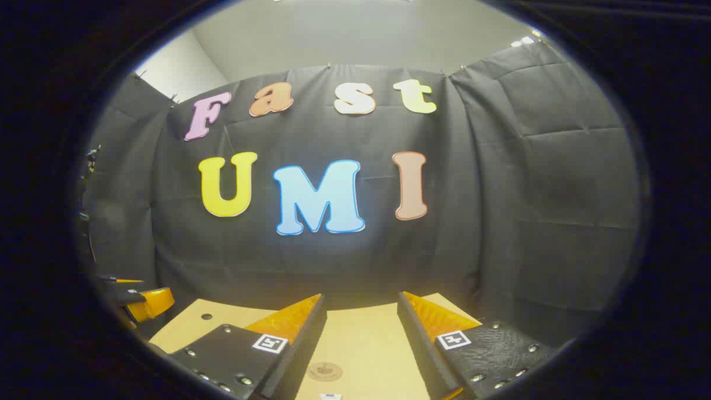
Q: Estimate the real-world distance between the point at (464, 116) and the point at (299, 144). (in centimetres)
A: 75.8
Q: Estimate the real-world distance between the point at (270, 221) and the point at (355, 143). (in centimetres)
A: 47.5
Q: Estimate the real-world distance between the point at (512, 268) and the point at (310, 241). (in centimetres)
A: 78.9
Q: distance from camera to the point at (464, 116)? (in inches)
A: 29.2
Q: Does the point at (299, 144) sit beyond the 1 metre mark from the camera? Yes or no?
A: no
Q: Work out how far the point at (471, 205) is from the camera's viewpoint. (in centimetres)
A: 70.7
